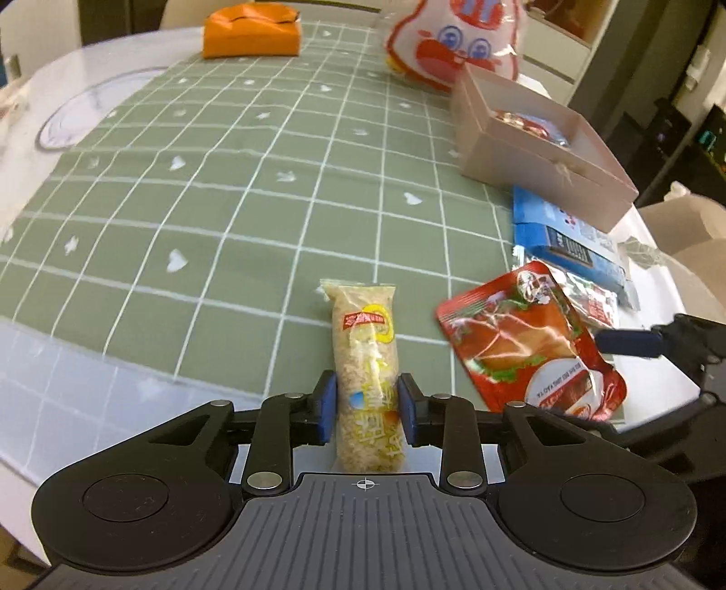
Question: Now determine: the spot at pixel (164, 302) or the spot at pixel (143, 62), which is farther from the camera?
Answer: The spot at pixel (143, 62).

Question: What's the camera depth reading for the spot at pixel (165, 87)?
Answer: Roughly 12.6 inches.

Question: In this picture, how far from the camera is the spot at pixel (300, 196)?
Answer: Roughly 9.4 inches.

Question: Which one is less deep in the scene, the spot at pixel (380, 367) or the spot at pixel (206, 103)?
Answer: The spot at pixel (380, 367).

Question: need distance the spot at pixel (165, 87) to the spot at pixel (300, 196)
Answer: Roughly 12.0 inches.

